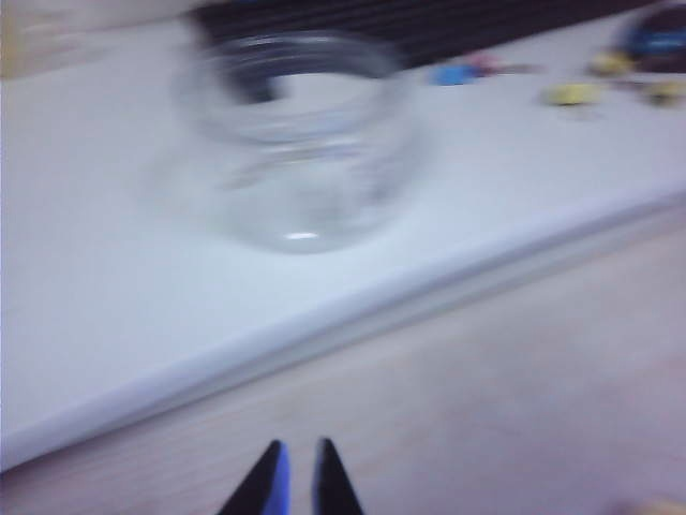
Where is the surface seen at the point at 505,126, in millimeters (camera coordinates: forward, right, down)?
(297, 93, -81)

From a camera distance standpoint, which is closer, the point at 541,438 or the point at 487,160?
the point at 541,438

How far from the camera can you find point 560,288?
10.83 inches

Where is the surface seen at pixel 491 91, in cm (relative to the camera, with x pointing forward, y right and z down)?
(33.2, 9.5, -11.3)

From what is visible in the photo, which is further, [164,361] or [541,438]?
[541,438]

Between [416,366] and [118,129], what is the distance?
247 mm

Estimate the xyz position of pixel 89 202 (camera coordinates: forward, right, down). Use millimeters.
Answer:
(263, -141, -30)

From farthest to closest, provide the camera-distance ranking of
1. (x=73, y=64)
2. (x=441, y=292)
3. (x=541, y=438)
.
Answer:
(x=73, y=64) → (x=441, y=292) → (x=541, y=438)

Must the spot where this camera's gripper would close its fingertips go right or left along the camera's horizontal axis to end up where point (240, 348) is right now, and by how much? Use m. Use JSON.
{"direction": "left", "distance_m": 0.035}

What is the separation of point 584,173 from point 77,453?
280mm

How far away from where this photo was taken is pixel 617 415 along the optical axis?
218mm

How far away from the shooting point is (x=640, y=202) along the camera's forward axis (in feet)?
0.834

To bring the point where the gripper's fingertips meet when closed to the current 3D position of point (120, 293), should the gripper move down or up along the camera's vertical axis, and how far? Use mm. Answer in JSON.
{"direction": "up", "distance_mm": 23}

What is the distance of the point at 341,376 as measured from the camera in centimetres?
24.1

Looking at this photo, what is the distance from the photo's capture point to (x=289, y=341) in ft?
0.673

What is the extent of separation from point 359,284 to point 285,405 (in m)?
0.071

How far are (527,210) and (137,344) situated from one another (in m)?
0.184

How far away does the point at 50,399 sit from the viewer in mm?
174

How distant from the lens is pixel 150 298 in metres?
0.208

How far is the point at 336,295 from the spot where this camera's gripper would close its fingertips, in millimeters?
111

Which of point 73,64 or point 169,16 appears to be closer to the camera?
point 73,64

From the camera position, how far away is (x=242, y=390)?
0.238m

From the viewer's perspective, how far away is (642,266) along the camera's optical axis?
0.284 metres

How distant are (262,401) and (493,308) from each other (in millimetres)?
132

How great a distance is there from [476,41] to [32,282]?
34.5 centimetres

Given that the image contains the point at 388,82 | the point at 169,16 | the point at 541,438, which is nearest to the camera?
the point at 541,438

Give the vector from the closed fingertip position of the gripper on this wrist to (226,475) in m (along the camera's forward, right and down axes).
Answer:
(0.112, -0.044, 0.054)
